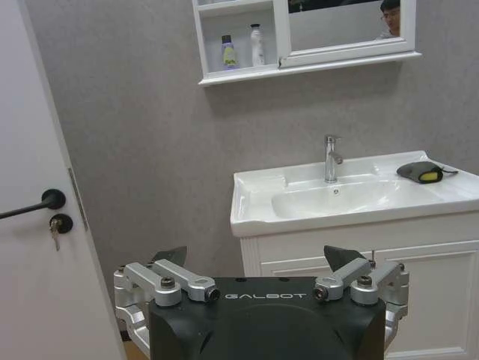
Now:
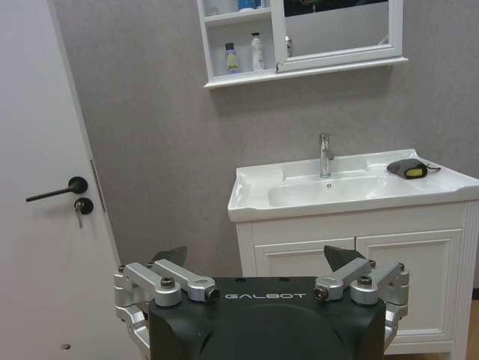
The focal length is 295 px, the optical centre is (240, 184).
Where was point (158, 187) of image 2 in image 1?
[145, 192]
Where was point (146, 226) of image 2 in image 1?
[133, 234]
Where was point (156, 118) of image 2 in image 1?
[142, 120]
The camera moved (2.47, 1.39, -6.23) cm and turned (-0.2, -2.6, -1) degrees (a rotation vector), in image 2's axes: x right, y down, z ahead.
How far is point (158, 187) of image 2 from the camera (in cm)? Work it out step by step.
Match in image 1: (145, 192)
Lens distortion: small
With the camera's turn undone = (145, 192) rotated by (0.2, 2.6, 1) degrees = (159, 189)
Parallax in y = 189 - 187 = 2 px, too small to triangulate
Depth by eye ~ 143.7 cm
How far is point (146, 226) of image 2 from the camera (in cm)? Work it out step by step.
Match in image 1: (133, 234)
Lens distortion: small
With the camera's turn undone = (133, 234) rotated by (0.2, 2.6, 1) degrees = (147, 230)
Parallax in y = 230 - 226 = 4 px, too small to triangulate
Depth by eye ~ 150.2 cm
